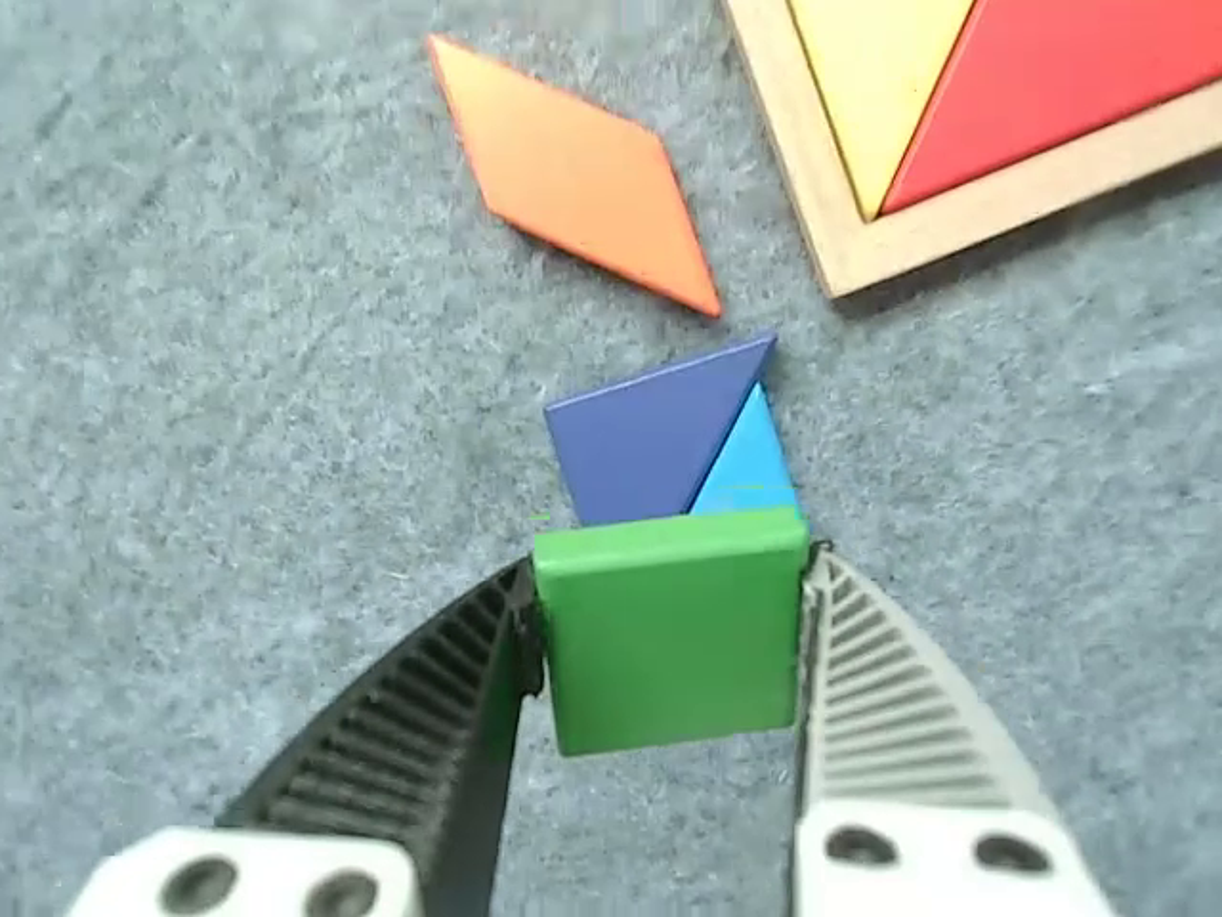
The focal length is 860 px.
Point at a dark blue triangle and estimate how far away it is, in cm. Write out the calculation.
Location: (638, 440)
Opposite edges: (657, 369), (697, 492)
Apparent size = √((697 - 657)² + (492 - 369)²) = 129 px
Actual size ≈ 2.5 cm
Distance from the camera = focal length · actual size / apparent size = 860 · 2.5 / 129 = 16.7 cm
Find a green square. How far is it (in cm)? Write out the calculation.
Location: (673, 616)
Opposite edges: (666, 517), (693, 737)
Apparent size = √((693 - 666)² + (737 - 517)²) = 222 px
Actual size ≈ 3.5 cm
Distance from the camera = focal length · actual size / apparent size = 860 · 3.5 / 222 = 13.6 cm
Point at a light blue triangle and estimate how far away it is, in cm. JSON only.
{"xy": [749, 478], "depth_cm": 16.6}
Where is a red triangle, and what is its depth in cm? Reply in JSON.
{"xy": [1041, 71], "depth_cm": 15.0}
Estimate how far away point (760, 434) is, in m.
0.165
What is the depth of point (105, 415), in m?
0.192
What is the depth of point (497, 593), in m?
0.121
